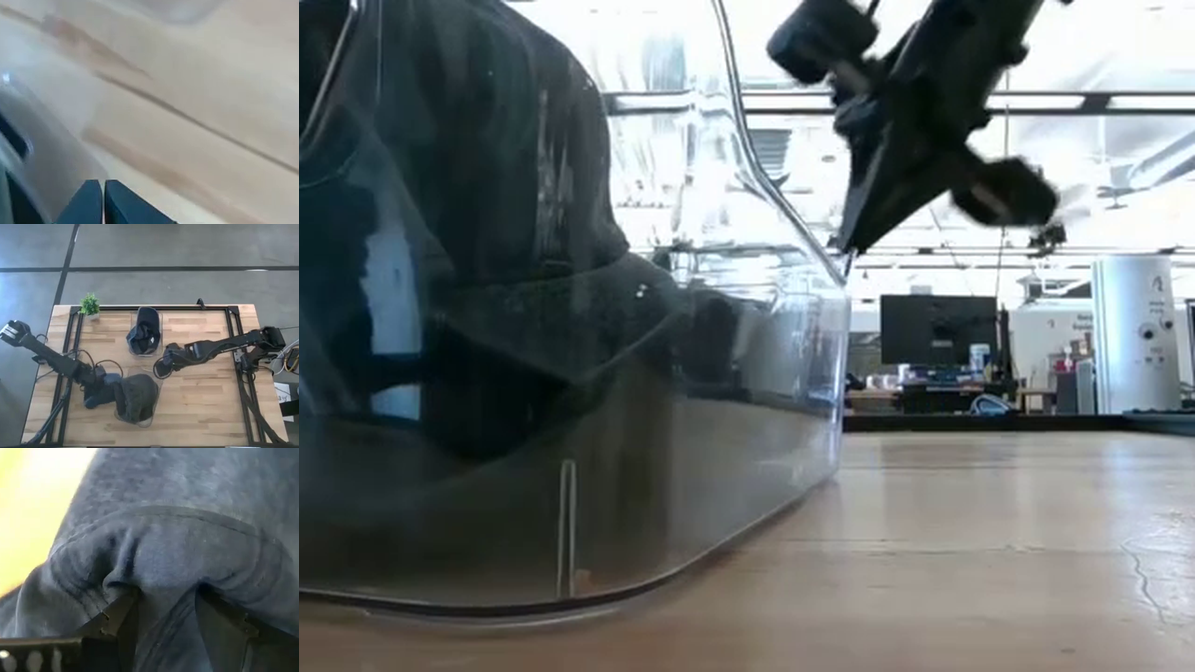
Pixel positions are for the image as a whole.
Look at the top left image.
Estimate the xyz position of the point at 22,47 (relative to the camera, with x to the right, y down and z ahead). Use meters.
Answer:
(-0.094, -0.049, 0.248)

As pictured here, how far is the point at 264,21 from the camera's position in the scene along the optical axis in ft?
0.704

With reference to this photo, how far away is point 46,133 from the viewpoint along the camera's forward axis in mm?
242

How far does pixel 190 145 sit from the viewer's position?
0.725ft

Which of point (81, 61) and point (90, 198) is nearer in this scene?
point (90, 198)

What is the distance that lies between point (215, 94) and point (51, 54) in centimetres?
11.5

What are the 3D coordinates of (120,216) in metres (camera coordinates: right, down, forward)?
(-0.007, 0.025, 0.080)

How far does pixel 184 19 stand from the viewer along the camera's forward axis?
0.224 meters

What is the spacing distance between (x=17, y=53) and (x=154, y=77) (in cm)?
10.6

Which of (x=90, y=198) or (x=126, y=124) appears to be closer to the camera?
(x=90, y=198)

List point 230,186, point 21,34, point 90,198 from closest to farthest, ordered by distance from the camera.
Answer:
point 90,198, point 230,186, point 21,34

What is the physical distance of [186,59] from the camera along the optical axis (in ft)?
0.732

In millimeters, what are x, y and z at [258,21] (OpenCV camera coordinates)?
(59, -50, 215)

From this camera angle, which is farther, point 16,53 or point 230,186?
point 16,53

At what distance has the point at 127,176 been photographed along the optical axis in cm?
22.9

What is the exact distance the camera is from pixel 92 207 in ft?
0.264

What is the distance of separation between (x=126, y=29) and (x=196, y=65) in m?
0.051

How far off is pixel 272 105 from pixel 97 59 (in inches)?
4.34

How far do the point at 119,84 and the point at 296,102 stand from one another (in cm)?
10.2

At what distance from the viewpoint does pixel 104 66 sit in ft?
0.767

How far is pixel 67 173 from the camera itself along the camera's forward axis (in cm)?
23.8

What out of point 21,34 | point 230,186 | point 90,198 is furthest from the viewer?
point 21,34

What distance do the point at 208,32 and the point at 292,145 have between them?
3.15 inches
